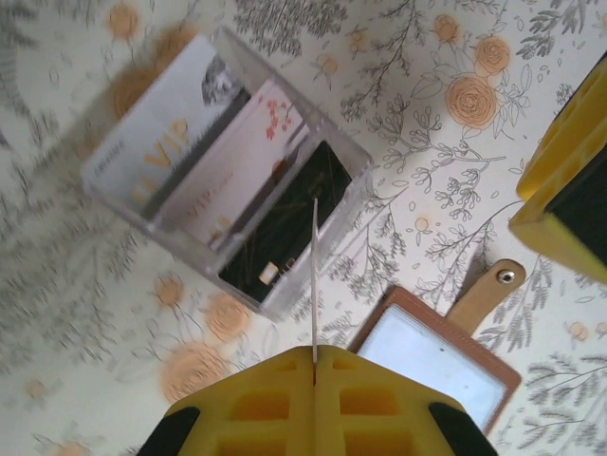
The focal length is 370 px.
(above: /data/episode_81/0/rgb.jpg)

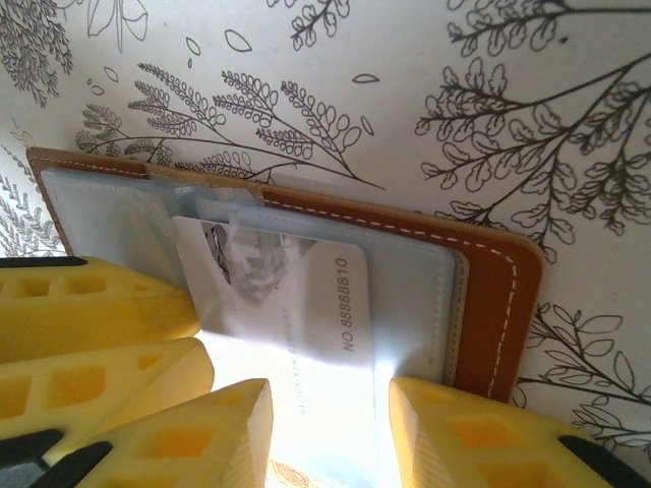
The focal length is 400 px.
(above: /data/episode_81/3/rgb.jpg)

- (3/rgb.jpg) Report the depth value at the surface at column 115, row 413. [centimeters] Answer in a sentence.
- The depth of the surface at column 115, row 413 is 7.7 cm.
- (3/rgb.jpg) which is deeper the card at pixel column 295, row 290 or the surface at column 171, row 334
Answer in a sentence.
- Of the pair the card at pixel column 295, row 290 and the surface at column 171, row 334, the one farther out is the surface at column 171, row 334.
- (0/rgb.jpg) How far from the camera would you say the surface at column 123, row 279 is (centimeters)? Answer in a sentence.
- The z-distance from the camera to the surface at column 123, row 279 is 22.1 cm.
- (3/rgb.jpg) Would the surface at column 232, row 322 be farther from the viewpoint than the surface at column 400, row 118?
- yep
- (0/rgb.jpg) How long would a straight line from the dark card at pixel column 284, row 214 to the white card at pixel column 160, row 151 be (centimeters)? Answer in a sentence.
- The dark card at pixel column 284, row 214 and the white card at pixel column 160, row 151 are 6.8 cm apart.
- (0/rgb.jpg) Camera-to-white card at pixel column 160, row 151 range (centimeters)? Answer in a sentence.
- Looking through the camera, the white card at pixel column 160, row 151 is about 17.7 cm away.
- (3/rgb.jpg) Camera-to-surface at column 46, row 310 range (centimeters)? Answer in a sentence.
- The estimated depth of the surface at column 46, row 310 from the camera is 10.1 cm.
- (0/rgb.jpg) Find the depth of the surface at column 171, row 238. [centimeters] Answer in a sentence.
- Measured from the camera, the surface at column 171, row 238 is 17.8 cm away.
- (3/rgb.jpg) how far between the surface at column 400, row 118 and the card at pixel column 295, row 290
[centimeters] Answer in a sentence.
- Measured point to point, the surface at column 400, row 118 and the card at pixel column 295, row 290 are 4.5 cm apart.
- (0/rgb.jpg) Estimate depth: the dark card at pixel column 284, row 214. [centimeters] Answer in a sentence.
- The depth of the dark card at pixel column 284, row 214 is 19.7 cm.
